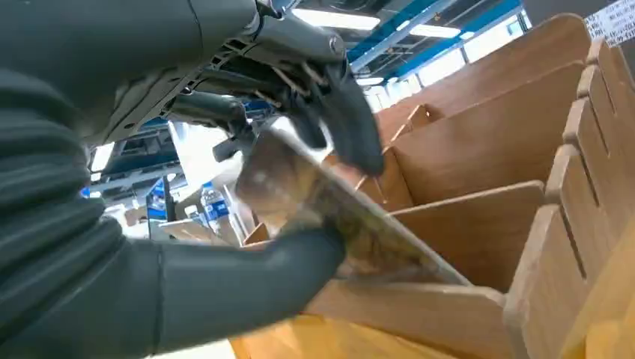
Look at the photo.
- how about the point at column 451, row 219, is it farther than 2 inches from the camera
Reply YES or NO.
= YES.
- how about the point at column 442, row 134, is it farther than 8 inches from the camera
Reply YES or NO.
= NO.
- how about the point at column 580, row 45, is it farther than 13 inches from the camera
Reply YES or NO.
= NO.
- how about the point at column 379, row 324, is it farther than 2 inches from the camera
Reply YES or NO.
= YES.
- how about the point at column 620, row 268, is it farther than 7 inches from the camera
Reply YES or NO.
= NO.
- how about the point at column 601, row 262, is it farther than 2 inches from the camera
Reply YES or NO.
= YES.
